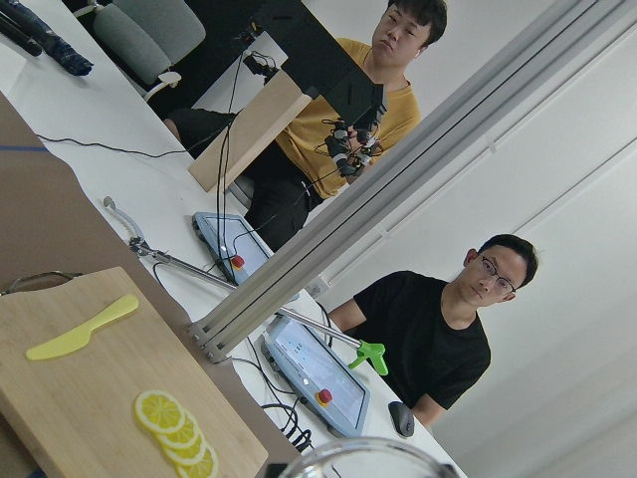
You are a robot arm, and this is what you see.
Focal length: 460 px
Input: Is the camera more than 500 cm away from the point at [621, 215]?
Output: No.
Input: What's the z-distance of the point at [351, 241] from the camera? Use cm. Leave out the unit.
Output: 59.3
Input: the depth at the point at [565, 278]? Use cm. Leave out the unit.
Output: 235.1
Input: What depth would a depth sensor at the camera report for the point at [49, 89]? Use cm. Leave out the unit.
Output: 105.6
Input: Looking at this photo, what's the depth of the point at [612, 256]? Use cm. Leave out the unit.
Output: 228.5
Input: Not the pixel distance, the real one: how far is the point at [341, 369] from the point at [621, 215]? Use cm. Leave out the unit.
Output: 185.2
